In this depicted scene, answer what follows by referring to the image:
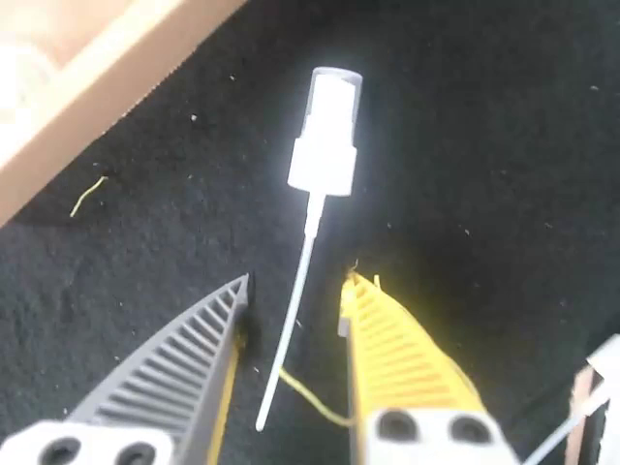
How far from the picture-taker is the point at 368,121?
0.565 feet

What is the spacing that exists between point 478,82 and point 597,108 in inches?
1.90

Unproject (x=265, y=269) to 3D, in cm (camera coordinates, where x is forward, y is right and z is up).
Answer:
(18.4, -1.4, -1.8)

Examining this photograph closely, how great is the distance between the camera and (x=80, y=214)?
17.9 centimetres

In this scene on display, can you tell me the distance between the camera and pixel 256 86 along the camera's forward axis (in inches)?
6.67

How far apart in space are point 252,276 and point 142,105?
0.264ft

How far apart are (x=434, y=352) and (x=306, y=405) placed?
114 millimetres

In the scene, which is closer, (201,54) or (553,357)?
(201,54)

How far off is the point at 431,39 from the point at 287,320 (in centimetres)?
12.6

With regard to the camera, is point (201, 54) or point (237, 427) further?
point (237, 427)

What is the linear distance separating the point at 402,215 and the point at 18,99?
0.156 metres

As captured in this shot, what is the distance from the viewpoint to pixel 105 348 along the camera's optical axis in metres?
0.192

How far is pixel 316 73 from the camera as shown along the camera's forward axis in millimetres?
166

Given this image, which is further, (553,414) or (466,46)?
(553,414)

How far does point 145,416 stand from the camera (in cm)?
8.2

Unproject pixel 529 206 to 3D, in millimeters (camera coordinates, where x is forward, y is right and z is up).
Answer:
(180, 94, 8)

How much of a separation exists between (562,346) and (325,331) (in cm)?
10.3

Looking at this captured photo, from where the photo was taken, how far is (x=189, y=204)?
0.178m

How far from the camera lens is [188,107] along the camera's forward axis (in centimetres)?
17.1

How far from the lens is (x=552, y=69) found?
168 millimetres

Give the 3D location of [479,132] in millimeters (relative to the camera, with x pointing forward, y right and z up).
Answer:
(173, 71, 37)
